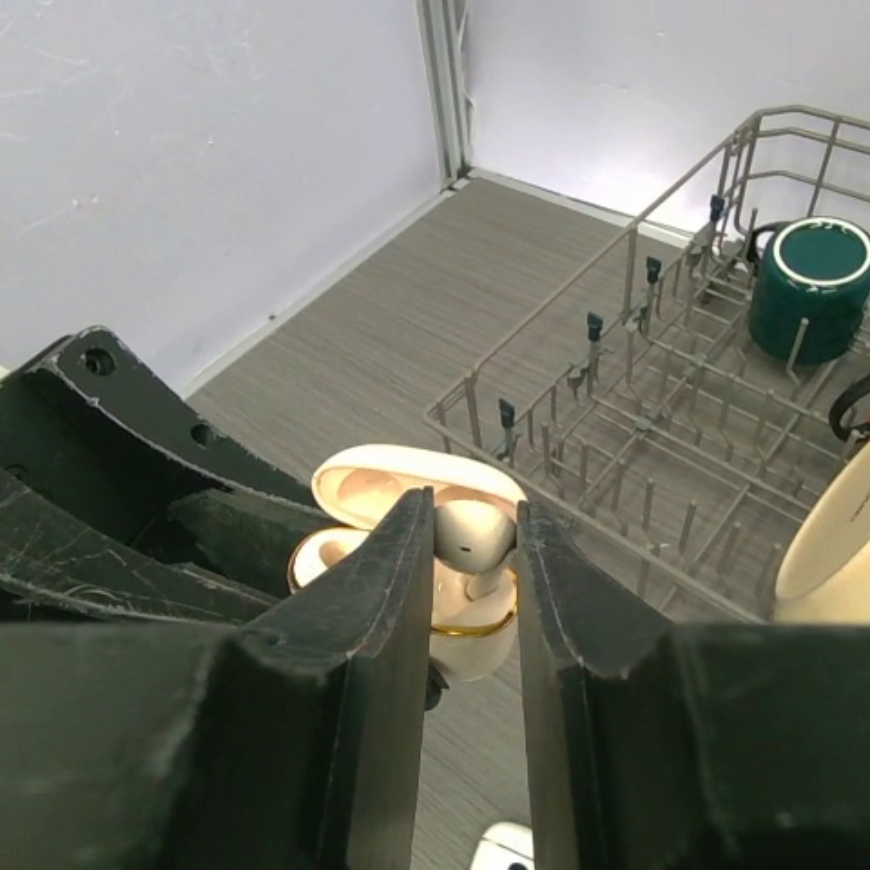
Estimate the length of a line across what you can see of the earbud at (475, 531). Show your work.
Real span ≈ 1.5 cm
Endpoints: (475, 501), (475, 573)
Span in the image = 573 - 501 = 72 px
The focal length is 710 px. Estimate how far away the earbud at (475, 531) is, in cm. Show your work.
Distance = focal length · real span / span in the image = 710 · 1.5 / 72 = 14.8 cm
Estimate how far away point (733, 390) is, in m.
0.589
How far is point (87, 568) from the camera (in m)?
0.153
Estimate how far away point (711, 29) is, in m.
0.620
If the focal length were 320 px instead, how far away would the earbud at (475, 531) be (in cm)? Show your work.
Distance = focal length · real span / span in the image = 320 · 1.5 / 72 = 6.7 cm
